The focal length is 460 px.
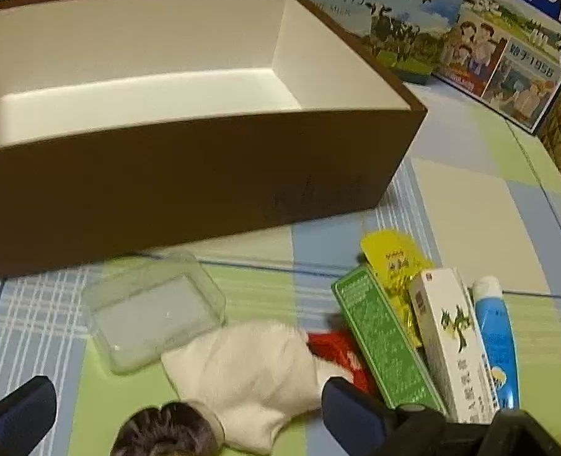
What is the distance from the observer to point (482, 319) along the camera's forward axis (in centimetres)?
36.0

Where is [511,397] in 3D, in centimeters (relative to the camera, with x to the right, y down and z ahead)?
(19.5, 13.0, 32.7)

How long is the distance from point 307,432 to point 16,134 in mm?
368

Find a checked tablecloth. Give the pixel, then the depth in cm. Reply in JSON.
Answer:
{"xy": [450, 200], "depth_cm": 48.2}

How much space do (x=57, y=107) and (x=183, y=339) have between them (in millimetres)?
291

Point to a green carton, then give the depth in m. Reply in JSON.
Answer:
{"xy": [382, 339], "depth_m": 0.281}

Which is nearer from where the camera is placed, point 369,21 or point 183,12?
point 183,12

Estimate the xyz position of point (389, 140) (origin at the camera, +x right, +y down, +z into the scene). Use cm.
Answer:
(8.9, -7.1, 36.3)

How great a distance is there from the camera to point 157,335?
28.9cm

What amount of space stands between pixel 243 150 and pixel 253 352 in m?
0.13

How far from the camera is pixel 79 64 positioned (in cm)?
43.6

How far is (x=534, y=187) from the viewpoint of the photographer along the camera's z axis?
0.56m

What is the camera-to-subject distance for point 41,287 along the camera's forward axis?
296mm

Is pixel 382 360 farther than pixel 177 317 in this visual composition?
No

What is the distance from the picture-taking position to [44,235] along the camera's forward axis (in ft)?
0.91

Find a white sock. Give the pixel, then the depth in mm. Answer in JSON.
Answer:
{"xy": [252, 373], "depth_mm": 248}

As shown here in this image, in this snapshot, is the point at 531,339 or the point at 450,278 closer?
the point at 450,278

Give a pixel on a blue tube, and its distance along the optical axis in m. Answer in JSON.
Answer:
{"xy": [495, 339], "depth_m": 0.349}

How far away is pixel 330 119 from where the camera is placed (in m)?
0.31

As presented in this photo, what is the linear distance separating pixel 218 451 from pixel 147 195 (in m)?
0.17

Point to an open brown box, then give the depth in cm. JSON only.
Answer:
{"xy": [178, 206], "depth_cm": 31.6}

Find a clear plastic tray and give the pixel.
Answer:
(154, 311)

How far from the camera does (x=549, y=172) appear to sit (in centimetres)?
60.1
